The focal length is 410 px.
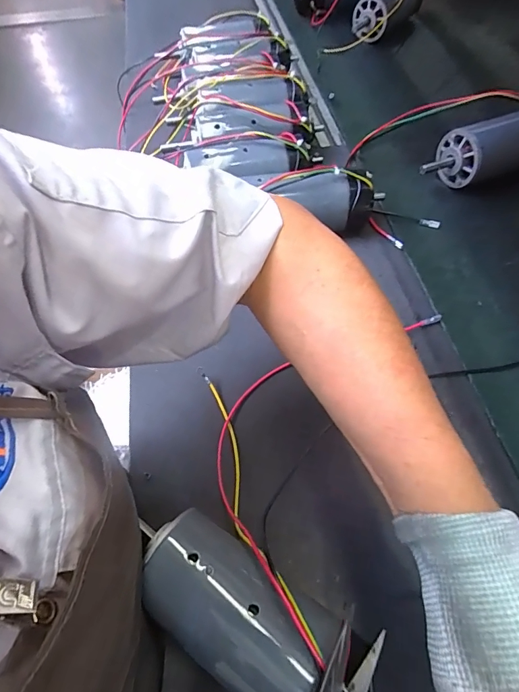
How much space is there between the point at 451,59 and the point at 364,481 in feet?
2.974

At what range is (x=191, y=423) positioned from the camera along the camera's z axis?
0.403 metres

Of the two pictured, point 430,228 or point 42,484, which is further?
point 430,228

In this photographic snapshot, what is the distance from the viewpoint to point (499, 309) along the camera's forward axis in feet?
1.571

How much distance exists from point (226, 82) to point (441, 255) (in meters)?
0.433

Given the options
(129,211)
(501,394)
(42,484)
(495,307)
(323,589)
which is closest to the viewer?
(42,484)

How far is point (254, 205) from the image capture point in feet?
0.833

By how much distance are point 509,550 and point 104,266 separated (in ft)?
0.683

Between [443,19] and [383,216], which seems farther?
[443,19]

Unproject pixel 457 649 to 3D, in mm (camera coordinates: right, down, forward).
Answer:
(74, 114, 154)

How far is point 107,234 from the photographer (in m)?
0.190

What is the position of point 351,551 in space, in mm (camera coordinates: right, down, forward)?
(75, 168, 335)

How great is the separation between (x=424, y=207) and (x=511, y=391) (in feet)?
0.933

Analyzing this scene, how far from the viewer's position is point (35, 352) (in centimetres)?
19.5

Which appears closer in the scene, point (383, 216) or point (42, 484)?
point (42, 484)

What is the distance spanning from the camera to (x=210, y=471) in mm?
376

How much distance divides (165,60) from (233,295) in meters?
0.761

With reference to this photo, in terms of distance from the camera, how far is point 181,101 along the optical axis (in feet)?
2.261

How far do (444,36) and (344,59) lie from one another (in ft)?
0.761

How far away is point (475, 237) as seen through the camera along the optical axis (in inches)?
21.19

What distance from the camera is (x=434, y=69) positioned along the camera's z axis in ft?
2.779

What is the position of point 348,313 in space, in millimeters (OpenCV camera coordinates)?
(49, -18, 228)

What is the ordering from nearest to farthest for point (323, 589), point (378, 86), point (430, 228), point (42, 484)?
point (42, 484) → point (323, 589) → point (430, 228) → point (378, 86)
